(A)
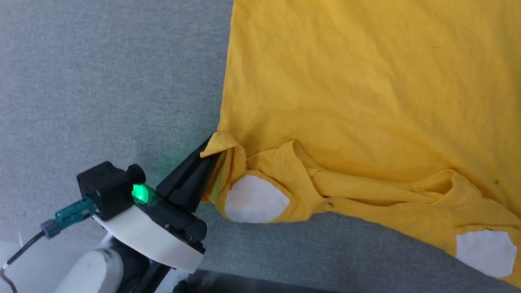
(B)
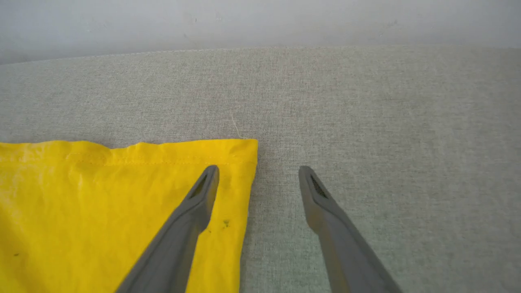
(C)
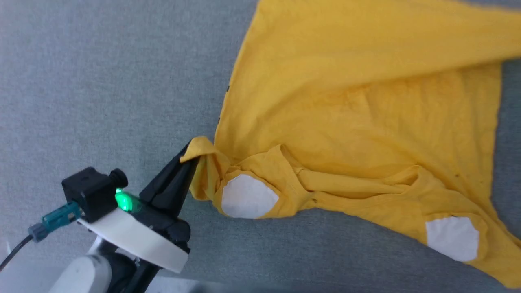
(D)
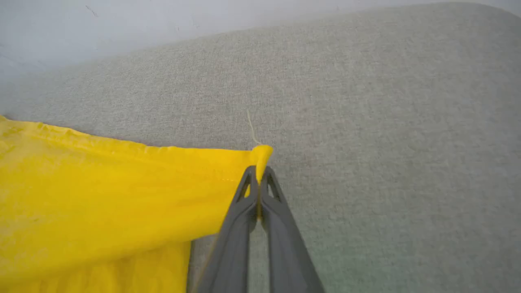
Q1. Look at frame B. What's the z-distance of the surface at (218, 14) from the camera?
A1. approximately 264 millimetres

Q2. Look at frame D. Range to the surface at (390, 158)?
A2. approximately 139 millimetres

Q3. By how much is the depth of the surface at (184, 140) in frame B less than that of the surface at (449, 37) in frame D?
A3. 26 millimetres

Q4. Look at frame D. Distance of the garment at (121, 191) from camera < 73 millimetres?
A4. no

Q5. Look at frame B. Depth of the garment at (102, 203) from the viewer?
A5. approximately 142 millimetres

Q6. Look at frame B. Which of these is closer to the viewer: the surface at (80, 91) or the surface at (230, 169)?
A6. the surface at (230, 169)

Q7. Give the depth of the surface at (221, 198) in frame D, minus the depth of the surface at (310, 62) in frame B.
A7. -41 millimetres

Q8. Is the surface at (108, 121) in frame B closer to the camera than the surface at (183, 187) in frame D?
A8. no

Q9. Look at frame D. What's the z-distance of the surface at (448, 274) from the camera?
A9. approximately 109 millimetres

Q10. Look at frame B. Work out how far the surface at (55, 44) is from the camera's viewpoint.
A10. approximately 318 millimetres

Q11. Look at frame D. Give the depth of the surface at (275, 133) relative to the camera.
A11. approximately 158 millimetres

